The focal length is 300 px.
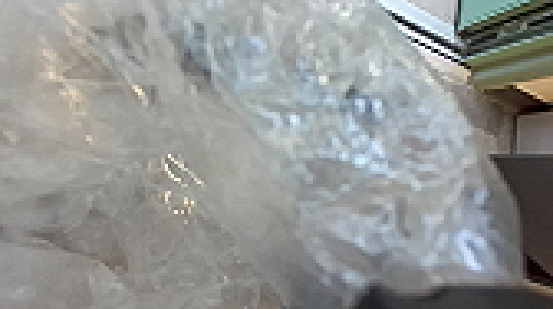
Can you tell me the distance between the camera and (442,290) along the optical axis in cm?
10.4

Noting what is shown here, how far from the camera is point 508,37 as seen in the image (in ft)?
3.289

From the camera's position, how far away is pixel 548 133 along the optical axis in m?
1.177

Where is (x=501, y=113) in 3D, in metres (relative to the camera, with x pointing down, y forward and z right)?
(-0.170, 1.226, 0.928)

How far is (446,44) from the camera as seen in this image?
1074 millimetres

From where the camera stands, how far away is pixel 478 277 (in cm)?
10.3

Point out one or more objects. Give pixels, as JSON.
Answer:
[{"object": "trash bag", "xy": [353, 156]}]

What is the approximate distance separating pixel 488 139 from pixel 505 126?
13.6 centimetres

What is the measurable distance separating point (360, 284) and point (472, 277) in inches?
1.47

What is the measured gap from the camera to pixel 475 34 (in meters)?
1.086

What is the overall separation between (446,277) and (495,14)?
1.228m

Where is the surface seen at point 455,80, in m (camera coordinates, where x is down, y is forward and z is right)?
(-0.273, 1.097, 0.660)

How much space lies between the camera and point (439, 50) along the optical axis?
105.9cm

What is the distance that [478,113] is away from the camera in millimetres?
1160
